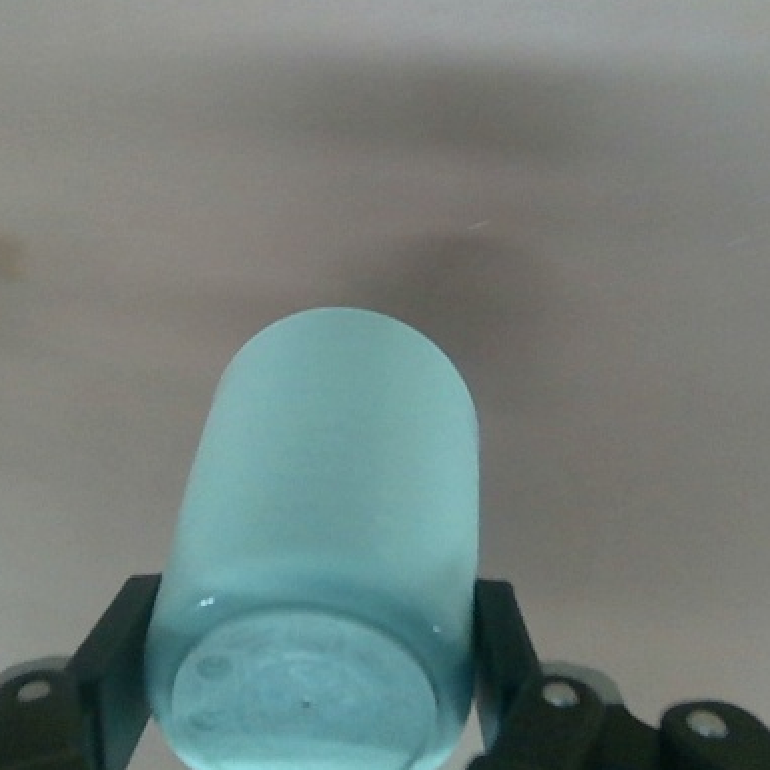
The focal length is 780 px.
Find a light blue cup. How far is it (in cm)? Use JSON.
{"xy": [311, 662], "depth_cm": 12.3}
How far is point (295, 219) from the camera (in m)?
0.35
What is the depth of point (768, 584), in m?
0.40
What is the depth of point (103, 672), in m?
0.12
